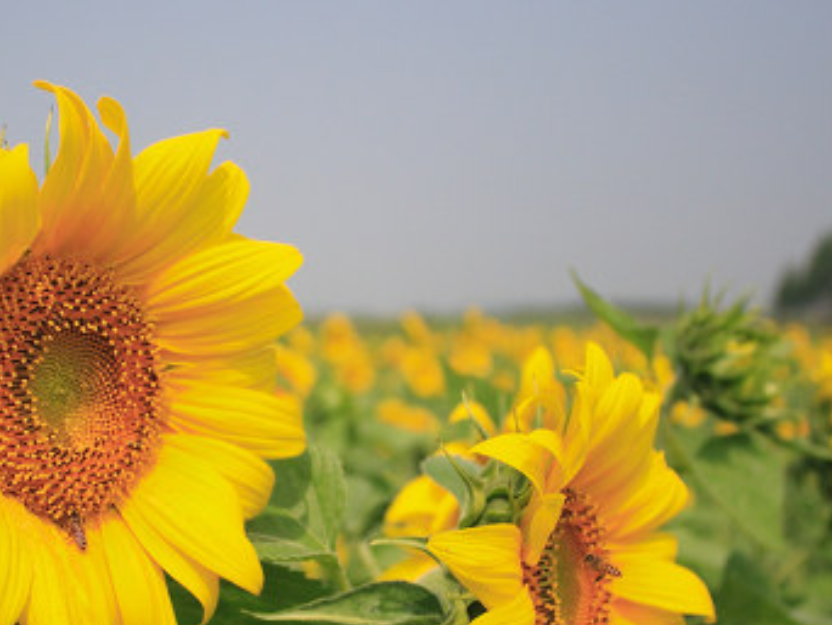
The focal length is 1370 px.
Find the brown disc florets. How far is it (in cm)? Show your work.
Location: (59, 390)
Edges: (47, 258), (79, 545)
Apparent span = √((79 - 47)² + (545 - 258)²) = 289 px
Physical span ≈ 10.1 cm
Distance = focal length × physical span / apparent span = 1370 × 10.1 / 289 = 47.9 cm
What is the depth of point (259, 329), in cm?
47.9
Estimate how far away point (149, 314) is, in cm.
49.5
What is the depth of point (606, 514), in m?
0.512
